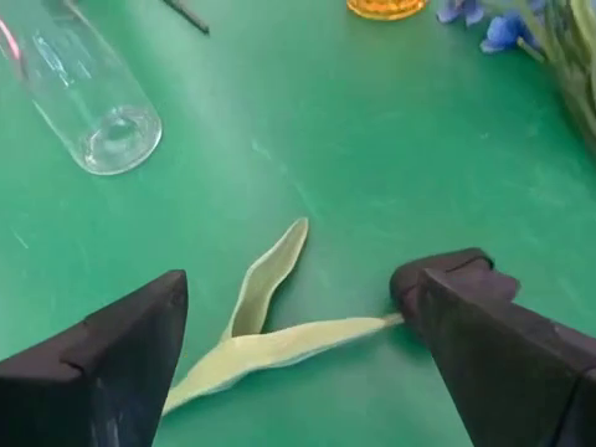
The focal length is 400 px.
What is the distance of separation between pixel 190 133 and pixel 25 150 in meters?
0.121

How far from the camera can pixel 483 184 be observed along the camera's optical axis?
20.9cm

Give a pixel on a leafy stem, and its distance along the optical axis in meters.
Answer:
(267,335), 0.164 meters

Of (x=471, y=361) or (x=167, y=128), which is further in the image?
(x=167, y=128)

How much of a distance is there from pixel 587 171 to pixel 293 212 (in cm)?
14.6

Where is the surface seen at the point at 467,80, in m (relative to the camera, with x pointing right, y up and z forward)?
(0.101, 0.086, 0.246)

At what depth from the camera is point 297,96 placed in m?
0.256

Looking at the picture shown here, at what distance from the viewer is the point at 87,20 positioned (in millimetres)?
332

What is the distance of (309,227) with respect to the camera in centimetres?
20.7

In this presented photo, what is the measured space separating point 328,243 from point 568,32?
0.566 feet

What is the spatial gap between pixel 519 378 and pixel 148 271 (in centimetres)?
17.5

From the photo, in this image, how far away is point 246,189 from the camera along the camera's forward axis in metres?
0.223

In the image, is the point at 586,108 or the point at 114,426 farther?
the point at 586,108

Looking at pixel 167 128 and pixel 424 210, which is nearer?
pixel 424 210

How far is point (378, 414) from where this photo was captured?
16.2 cm

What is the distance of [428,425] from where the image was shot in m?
0.159

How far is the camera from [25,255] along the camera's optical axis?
0.218m

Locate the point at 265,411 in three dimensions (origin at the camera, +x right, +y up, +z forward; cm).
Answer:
(-1.4, -7.8, 16.7)
